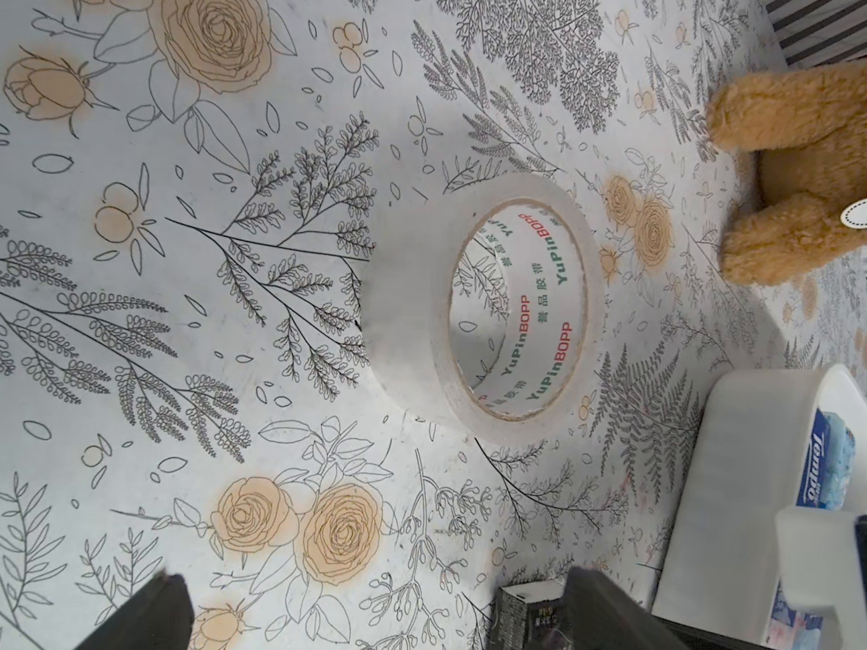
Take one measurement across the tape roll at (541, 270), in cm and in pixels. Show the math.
Physical span ≈ 10.4 cm
Edges: (367, 282), (602, 325)
Span in the image = √((602 - 367)² + (325 - 282)²) = 239 px
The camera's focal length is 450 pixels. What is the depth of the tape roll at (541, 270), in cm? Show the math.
Distance = focal length · physical span / span in the image = 450 · 10.4 / 239 = 19.6 cm
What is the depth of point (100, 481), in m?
0.14
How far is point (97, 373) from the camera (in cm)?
14.0
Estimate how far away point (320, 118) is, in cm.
17.4
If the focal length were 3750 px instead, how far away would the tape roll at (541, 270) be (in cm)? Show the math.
Distance = focal length · physical span / span in the image = 3750 · 10.4 / 239 = 163.2 cm
